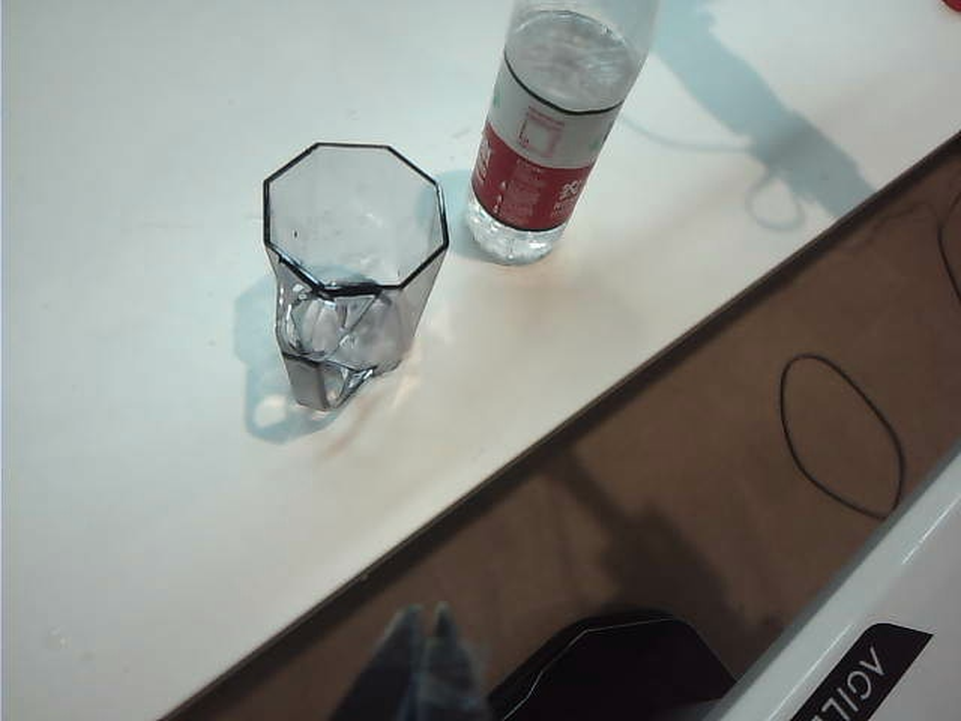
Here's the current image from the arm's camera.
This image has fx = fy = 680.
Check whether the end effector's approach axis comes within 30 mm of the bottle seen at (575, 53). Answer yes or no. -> no
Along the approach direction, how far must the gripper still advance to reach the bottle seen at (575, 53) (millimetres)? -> The bottle seen at (575, 53): 266 mm.
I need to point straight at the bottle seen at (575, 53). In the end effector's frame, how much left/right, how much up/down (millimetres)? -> The gripper should go 43 mm to the right and 52 mm up.
